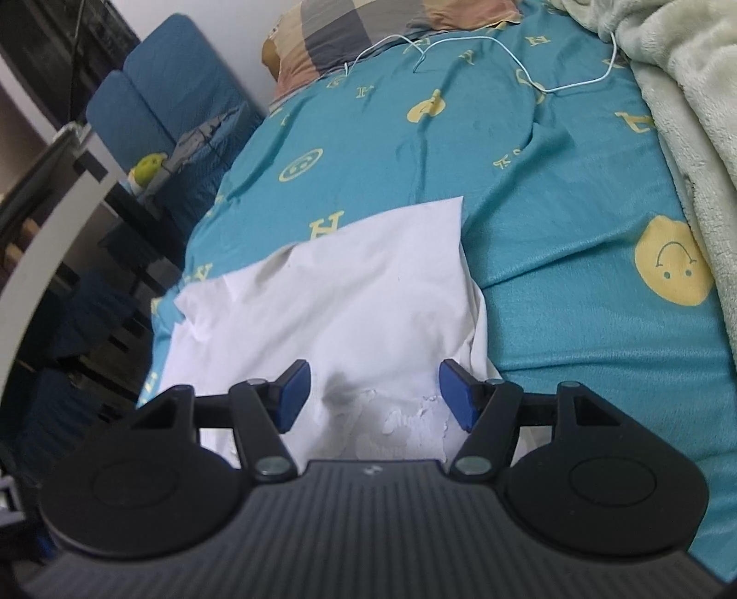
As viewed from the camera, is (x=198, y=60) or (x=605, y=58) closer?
(x=605, y=58)

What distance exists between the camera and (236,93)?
3.595 feet

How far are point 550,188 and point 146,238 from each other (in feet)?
3.057

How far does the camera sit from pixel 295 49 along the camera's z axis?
2.621 ft

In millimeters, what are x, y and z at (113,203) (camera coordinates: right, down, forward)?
(-669, -209, 671)

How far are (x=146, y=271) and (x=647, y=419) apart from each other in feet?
5.540

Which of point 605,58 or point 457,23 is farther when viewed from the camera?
point 457,23

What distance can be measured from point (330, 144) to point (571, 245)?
0.386 m

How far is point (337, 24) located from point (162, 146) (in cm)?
88.4

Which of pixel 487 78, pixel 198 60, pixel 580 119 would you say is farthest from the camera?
pixel 198 60

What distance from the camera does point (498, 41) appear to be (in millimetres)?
510

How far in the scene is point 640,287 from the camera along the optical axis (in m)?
0.181

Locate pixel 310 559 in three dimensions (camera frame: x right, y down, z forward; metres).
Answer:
(-0.009, 0.038, 0.035)

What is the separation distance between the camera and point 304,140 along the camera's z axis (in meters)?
0.544

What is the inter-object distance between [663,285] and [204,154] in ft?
3.582

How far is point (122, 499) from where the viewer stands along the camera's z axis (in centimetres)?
3.7

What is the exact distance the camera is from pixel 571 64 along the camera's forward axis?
0.361 m

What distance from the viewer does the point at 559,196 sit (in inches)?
9.92

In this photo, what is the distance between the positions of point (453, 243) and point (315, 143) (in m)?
0.394

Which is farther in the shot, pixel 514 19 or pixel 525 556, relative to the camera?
pixel 514 19

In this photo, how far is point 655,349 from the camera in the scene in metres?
0.144

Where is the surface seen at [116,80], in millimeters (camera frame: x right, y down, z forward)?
(-1055, -837, 908)

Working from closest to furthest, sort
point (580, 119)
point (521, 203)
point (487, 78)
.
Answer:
point (521, 203) → point (580, 119) → point (487, 78)
